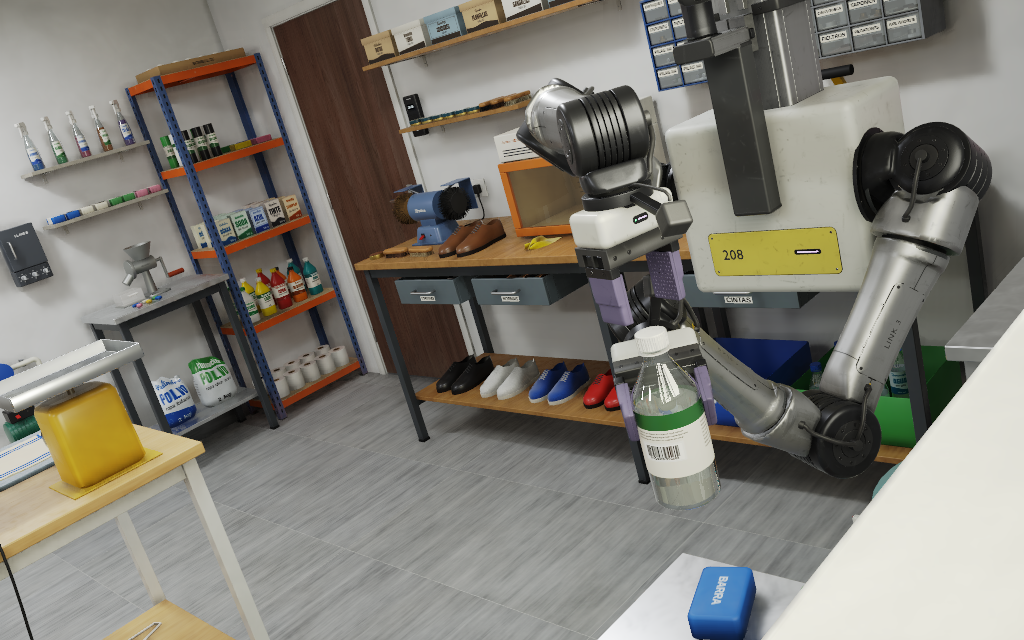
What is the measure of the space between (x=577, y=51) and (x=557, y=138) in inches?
101.09

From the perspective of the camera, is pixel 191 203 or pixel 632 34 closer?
pixel 632 34

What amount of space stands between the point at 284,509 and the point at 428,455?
65.3cm

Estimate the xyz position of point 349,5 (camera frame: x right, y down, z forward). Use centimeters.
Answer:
(-76.0, -147.1, 417.6)

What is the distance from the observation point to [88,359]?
7.308 ft

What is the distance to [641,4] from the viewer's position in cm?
294.4

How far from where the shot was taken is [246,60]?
4740 mm

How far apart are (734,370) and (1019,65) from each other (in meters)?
1.88

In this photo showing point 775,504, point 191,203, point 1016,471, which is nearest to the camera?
point 1016,471

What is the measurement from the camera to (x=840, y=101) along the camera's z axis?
1.19 meters

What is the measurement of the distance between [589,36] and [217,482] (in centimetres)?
270.4

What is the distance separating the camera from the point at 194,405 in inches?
184.56

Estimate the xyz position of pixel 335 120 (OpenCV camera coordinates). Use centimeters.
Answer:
(-90.9, -102.8, 459.8)

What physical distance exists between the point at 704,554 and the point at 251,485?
2321mm

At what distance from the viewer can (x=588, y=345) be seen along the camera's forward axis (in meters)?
3.98

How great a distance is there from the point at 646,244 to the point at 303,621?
97.68 inches

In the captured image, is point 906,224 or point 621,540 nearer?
point 906,224

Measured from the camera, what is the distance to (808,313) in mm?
3159

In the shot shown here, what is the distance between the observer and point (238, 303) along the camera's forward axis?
4733 mm

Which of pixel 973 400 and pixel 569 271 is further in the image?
pixel 569 271

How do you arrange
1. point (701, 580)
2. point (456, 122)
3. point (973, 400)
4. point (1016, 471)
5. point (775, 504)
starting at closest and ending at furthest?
point (1016, 471) → point (973, 400) → point (701, 580) → point (775, 504) → point (456, 122)

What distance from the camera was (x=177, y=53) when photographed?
485.6 centimetres

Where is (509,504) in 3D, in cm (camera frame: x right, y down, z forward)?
(-0.9, 68.8, 332.6)
